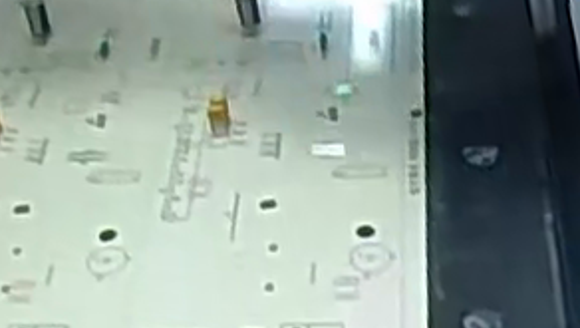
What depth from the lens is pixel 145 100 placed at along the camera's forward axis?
47.5 centimetres

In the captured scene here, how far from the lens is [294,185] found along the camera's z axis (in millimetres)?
435

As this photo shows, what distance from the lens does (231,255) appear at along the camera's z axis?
16.29 inches

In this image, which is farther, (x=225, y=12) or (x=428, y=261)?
(x=225, y=12)

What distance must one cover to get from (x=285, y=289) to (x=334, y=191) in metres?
0.045

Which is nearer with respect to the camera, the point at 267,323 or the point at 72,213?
the point at 267,323

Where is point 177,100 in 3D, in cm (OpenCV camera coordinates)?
(-4.0, -2.3, 47.5)

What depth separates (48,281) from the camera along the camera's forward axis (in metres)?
0.409

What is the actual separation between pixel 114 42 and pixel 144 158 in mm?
67

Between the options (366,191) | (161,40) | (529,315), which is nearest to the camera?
(529,315)

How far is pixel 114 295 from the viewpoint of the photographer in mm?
404

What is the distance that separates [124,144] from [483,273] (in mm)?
133

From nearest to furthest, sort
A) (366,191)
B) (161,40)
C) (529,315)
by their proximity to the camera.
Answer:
(529,315)
(366,191)
(161,40)

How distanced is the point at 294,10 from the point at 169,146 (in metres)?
0.088

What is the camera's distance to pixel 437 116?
45.5 cm

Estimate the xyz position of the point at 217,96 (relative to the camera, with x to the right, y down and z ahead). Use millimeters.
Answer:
(-26, -24, 476)

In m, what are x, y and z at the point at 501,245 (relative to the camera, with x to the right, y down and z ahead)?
(0.064, 0.025, 0.412)

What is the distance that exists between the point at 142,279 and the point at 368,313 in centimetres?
7.0

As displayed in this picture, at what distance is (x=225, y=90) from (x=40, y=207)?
82mm

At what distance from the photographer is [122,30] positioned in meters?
0.506

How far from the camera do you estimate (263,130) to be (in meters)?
0.454

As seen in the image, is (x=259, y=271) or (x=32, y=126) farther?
(x=32, y=126)

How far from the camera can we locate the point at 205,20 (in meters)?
0.507
